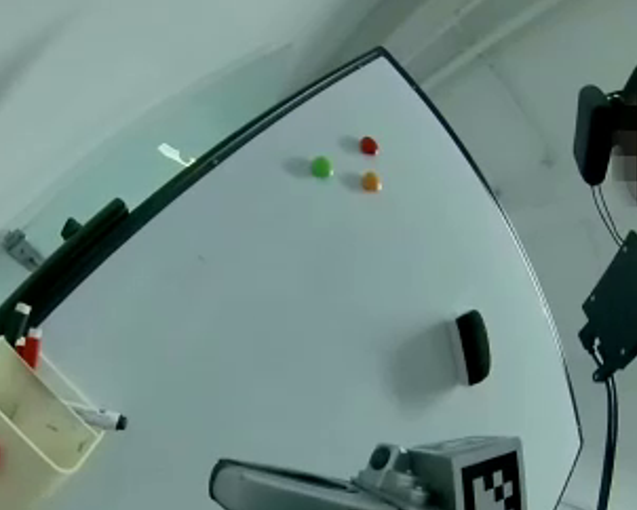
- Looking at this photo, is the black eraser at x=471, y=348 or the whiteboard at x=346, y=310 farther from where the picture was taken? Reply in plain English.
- The black eraser is the farther one.
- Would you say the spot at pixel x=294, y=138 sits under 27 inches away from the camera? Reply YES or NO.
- YES.
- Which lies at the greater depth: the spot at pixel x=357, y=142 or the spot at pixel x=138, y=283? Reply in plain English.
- The spot at pixel x=357, y=142 is farther.
